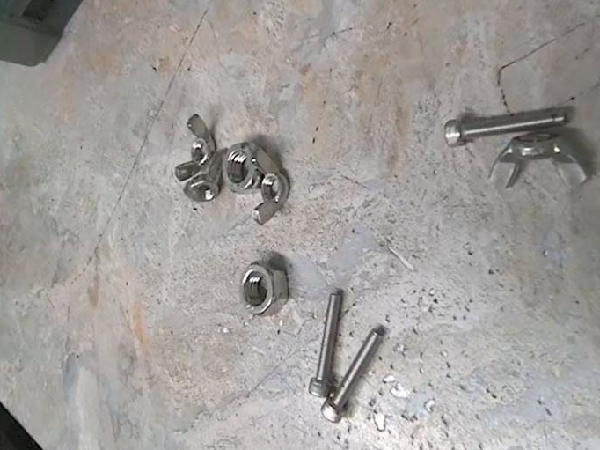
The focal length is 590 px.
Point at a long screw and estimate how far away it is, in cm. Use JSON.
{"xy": [373, 339], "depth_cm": 20.8}
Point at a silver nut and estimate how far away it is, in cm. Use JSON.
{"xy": [261, 280], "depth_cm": 24.4}
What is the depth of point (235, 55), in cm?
26.6
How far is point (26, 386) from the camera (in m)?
0.367
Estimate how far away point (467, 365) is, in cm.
18.9
